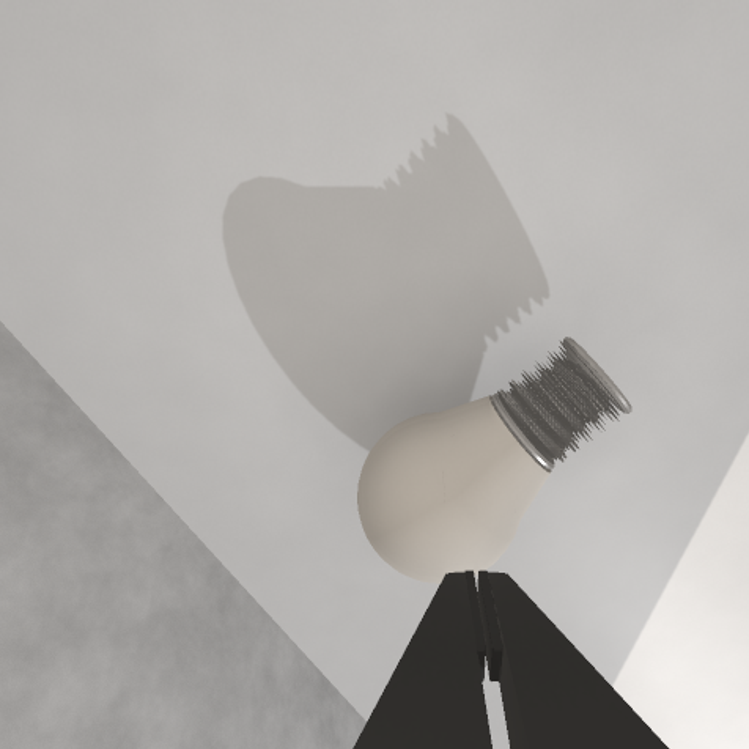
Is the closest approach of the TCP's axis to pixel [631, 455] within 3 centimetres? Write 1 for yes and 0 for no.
0
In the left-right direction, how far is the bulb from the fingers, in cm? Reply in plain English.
0.4 centimetres right, roughly.
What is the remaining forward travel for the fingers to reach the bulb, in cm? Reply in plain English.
About 3.3 centimetres along the axis.
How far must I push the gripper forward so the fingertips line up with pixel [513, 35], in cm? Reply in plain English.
Looks like 6.6 centimetres.
